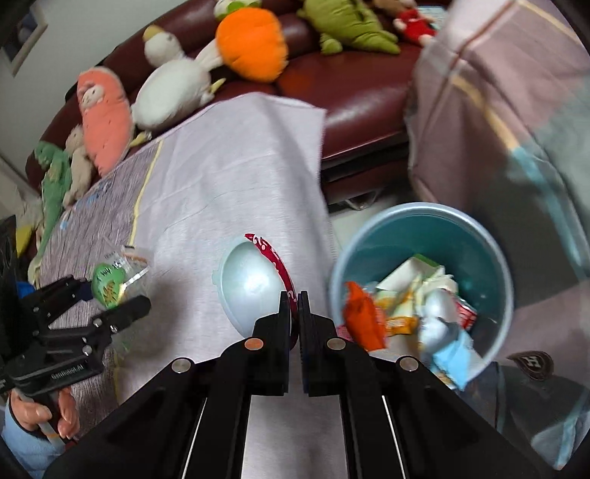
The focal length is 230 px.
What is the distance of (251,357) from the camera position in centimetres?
7.1

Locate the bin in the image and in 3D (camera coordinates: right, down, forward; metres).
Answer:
(429, 239), at (0.203, 0.000, 0.310)

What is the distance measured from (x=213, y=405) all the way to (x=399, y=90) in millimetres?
599

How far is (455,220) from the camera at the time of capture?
0.252m

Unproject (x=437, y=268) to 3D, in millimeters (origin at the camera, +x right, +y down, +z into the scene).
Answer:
(216, 44, 304)

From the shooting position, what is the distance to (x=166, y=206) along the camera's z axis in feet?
1.026

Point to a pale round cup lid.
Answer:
[251, 288]

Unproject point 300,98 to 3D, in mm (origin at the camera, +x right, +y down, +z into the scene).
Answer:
(15, -349, 504)

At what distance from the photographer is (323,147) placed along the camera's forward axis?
0.469m

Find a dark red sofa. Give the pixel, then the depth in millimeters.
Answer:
(357, 98), 448 millimeters

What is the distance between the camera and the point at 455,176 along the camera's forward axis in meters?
0.272

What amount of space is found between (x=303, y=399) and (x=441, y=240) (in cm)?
28.2

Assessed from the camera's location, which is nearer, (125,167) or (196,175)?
(196,175)

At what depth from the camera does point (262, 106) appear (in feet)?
1.277

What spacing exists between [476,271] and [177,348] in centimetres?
39.0

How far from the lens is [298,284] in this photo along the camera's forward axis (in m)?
0.208

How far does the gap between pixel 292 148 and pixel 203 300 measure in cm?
28.3

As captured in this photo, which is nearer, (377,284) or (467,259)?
(467,259)

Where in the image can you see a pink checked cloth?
(505, 83)

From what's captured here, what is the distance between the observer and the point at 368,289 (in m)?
0.367

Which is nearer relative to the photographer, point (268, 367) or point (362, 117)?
point (268, 367)
